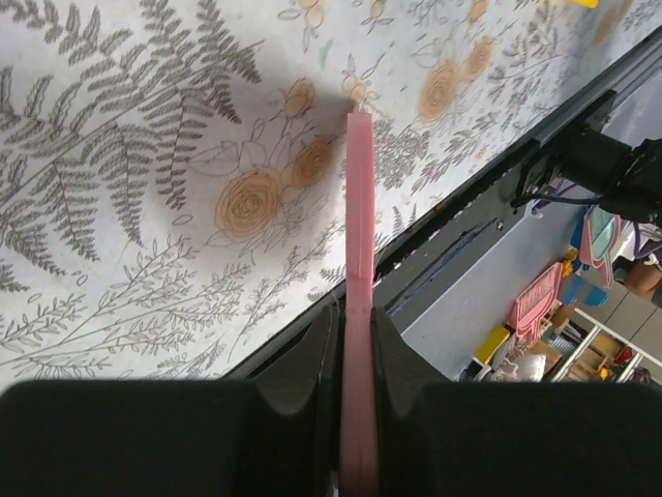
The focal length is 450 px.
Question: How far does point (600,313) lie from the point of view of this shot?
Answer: approx. 399.9 centimeters

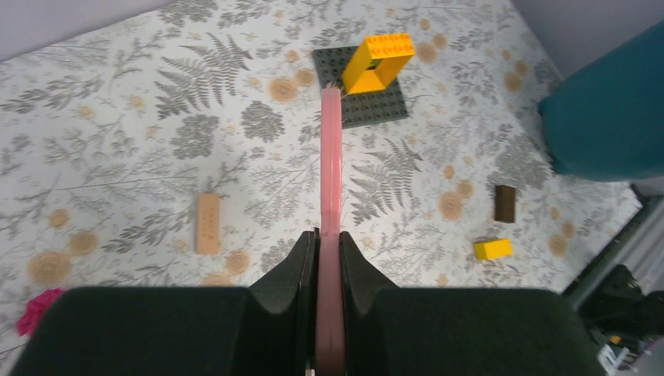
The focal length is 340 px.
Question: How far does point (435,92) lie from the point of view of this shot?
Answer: approx. 56.8 centimeters

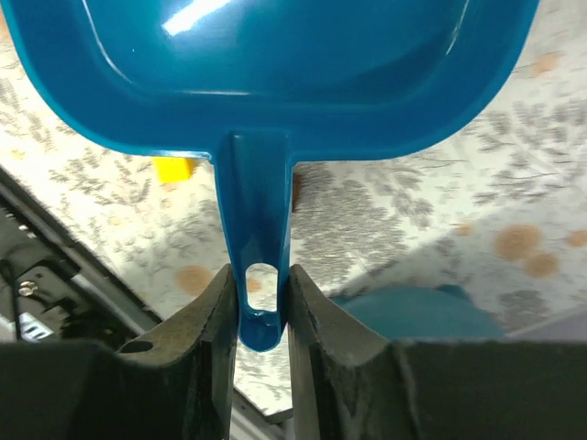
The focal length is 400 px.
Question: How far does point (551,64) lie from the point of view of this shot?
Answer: approx. 29.4 centimeters

